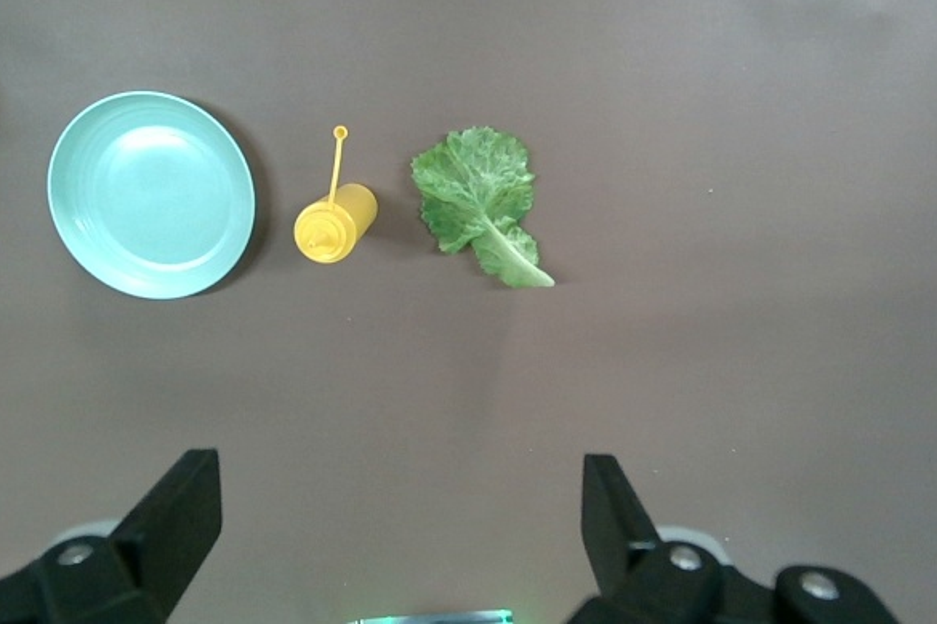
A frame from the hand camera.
### how much do i slide the jaws over and up or down so they're lined up on the green lettuce leaf
Give it in m.
0.039 m to the right, 0.069 m up.

### What is the lateral distance, with direction, from the gripper tips to the yellow squeeze bottle (m)?
0.070 m to the left.

### if the hand moves 0.2 m straight ahead, does it still fall short of the green lettuce leaf
Yes.

### For this image, determine the depth of the yellow squeeze bottle. Give it in m.
0.462 m.

